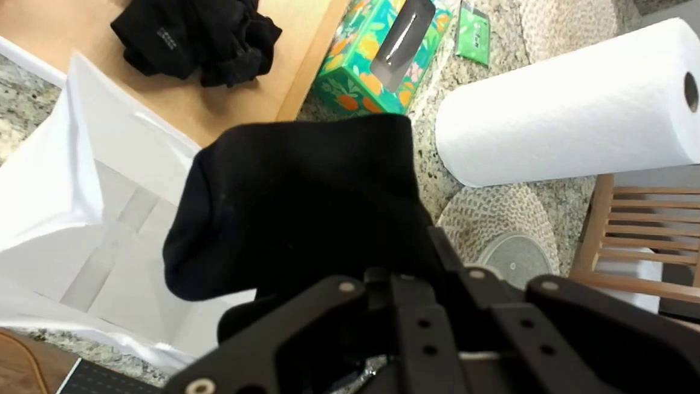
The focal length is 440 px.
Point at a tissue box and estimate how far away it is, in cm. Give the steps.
Location: (358, 87)
Edge pixels: (337, 31), (424, 72)
Size in the image = sqrt((424 - 337)^2 + (72 - 31)^2) = 96 px
True size: about 13.8 cm
Distance = focal length * true size / size in the image = 440 * 13.8 / 96 = 63.2 cm
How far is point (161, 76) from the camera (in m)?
0.518
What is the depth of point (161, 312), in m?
0.521
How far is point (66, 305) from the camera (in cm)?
46.4
